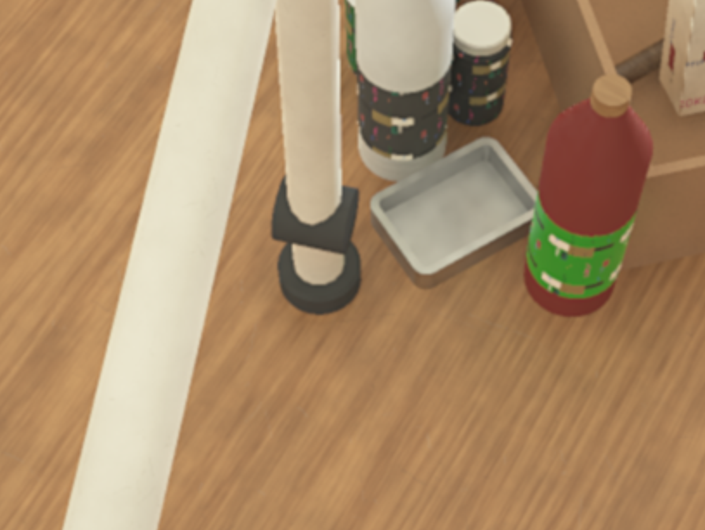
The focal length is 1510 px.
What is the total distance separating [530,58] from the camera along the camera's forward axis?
158.9 centimetres

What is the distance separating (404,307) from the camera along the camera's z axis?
145.2cm

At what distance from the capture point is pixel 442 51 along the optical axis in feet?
4.442

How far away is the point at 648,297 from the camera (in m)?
1.453

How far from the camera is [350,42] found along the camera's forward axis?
1.537 meters

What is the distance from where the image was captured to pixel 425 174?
1485 millimetres

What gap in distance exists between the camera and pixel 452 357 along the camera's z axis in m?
1.426

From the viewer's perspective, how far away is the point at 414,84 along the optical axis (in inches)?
54.07

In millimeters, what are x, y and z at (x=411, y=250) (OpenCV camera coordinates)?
(57, -14, 1478)

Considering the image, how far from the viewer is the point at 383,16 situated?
4.292ft
